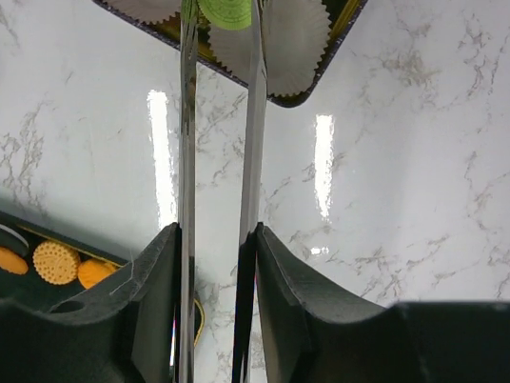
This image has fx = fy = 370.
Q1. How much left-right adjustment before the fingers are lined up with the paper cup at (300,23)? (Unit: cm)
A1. right 5.6

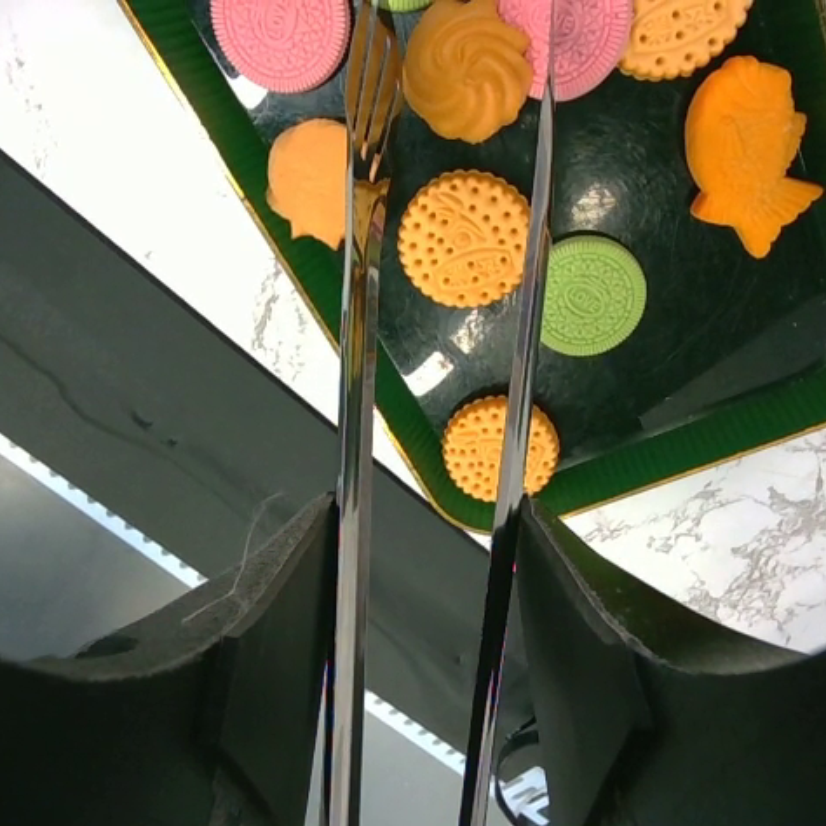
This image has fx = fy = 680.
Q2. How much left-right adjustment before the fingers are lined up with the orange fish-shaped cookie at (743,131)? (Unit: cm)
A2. right 9.8

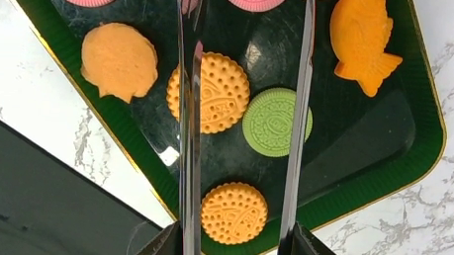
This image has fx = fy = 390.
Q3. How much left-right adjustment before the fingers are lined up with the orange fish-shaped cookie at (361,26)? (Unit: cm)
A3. right 6.9

